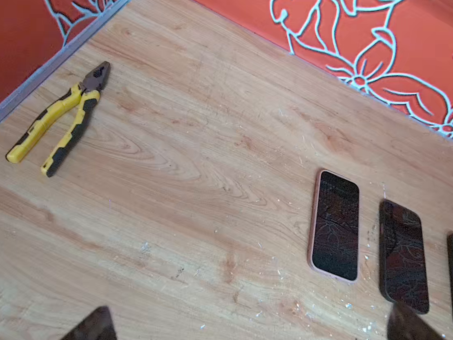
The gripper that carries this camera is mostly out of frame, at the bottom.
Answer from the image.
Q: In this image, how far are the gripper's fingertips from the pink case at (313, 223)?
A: ~32.3 centimeters
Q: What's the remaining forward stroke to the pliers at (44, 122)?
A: ~26.2 centimeters
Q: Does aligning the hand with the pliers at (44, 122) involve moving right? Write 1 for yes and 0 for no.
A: 0
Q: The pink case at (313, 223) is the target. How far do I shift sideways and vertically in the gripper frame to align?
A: right 10.2 centimeters; down 16.6 centimeters
